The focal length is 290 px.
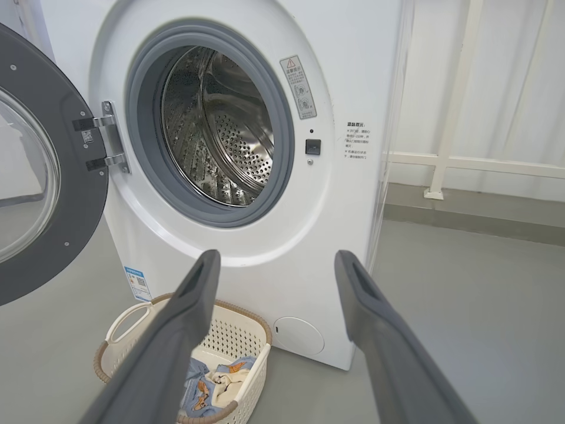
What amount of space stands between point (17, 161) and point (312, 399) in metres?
0.641

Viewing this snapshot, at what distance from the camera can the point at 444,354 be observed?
630 millimetres

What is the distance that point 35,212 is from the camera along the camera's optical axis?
447mm

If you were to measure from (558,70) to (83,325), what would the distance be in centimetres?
157.4

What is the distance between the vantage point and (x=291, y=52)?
0.365m

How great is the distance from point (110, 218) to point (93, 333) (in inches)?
11.59

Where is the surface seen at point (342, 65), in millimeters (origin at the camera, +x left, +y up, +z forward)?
(-69, 169, 339)

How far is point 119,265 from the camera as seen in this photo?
36.27 inches

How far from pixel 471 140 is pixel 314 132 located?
3.210 ft

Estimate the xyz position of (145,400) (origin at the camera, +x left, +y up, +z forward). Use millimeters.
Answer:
(24, -34, 50)

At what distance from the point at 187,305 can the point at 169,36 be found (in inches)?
18.16

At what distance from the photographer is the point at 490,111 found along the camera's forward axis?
1.049 m

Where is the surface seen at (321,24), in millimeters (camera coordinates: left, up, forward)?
(-44, 211, 328)

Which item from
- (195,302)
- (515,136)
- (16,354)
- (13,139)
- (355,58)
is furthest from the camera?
(515,136)

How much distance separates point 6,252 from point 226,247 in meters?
0.358

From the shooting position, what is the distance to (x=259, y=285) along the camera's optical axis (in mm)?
552

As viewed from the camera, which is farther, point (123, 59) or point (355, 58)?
point (123, 59)

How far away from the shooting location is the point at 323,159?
0.413m

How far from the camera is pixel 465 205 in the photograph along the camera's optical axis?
44.60 inches

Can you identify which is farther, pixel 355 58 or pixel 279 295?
pixel 279 295

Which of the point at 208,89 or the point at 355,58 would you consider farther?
the point at 208,89

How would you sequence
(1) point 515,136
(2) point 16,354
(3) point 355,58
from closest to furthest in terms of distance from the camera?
1. (3) point 355,58
2. (2) point 16,354
3. (1) point 515,136

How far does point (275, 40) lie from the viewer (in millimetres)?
365
